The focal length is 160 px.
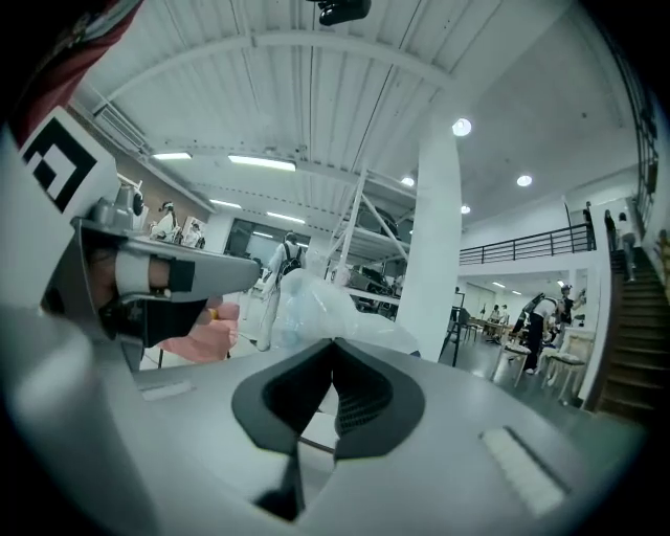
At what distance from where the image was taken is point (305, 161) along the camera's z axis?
8.196ft

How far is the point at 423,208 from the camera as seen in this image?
99.5 cm

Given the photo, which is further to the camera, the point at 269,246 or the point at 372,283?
the point at 269,246

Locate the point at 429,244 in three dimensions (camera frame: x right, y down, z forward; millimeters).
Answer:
(576, -114, 886)

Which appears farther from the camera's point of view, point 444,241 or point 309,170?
point 309,170

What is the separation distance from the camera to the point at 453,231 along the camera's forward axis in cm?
86.8

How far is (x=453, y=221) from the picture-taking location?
2.876ft

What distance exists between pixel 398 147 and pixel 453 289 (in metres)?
1.945

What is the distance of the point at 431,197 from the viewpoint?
93.7cm

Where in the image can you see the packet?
(313, 302)

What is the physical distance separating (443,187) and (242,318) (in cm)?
321.0

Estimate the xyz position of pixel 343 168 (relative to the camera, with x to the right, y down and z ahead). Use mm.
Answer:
(139, -1626, 2475)

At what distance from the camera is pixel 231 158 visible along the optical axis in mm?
2085

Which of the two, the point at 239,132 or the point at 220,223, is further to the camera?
the point at 220,223

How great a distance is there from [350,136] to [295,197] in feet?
8.158

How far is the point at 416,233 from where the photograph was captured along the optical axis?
3.311 feet

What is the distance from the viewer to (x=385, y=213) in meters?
1.204

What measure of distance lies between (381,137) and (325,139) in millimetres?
799
